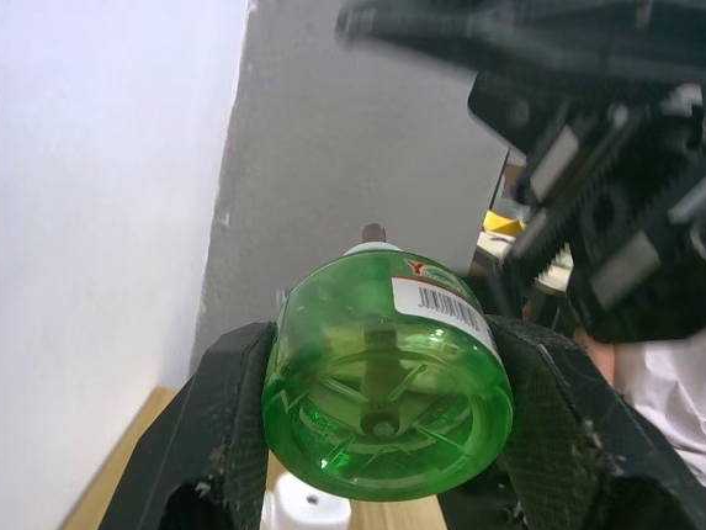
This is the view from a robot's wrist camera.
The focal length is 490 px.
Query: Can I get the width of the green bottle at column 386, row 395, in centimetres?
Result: The green bottle at column 386, row 395: about 3.9 cm.
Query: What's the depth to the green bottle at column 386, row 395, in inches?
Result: Roughly 3.1 in from the viewpoint.
